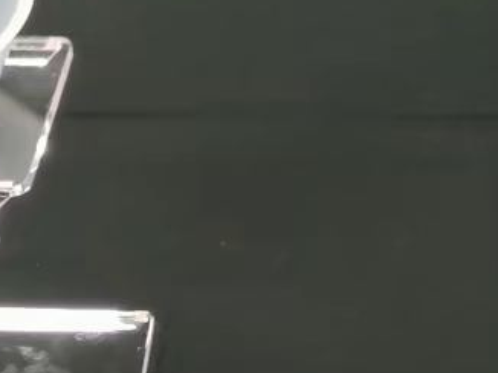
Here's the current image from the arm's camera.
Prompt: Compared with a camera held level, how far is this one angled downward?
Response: 46°

